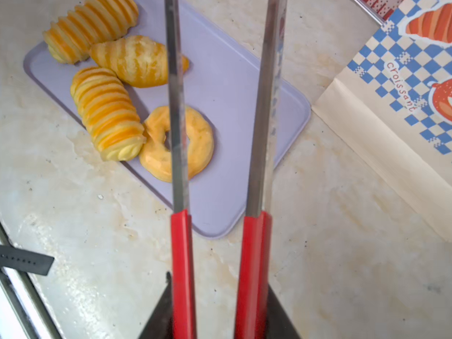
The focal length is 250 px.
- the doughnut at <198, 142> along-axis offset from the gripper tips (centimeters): 24.2
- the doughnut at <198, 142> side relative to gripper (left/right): left
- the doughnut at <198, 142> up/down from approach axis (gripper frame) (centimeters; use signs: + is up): -4.2
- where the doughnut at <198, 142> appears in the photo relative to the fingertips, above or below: above
